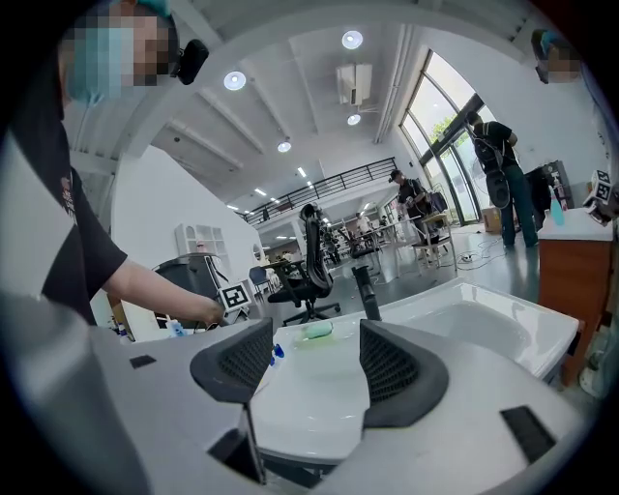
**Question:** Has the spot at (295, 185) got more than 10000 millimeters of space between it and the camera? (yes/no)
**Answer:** No

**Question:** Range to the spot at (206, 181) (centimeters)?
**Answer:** 626.1 centimeters

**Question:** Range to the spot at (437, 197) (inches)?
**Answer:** 146.5 inches

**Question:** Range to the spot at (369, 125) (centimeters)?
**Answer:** 537.6 centimeters

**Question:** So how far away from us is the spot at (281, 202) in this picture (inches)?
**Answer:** 271.8 inches

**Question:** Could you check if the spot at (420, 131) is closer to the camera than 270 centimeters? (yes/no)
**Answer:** No

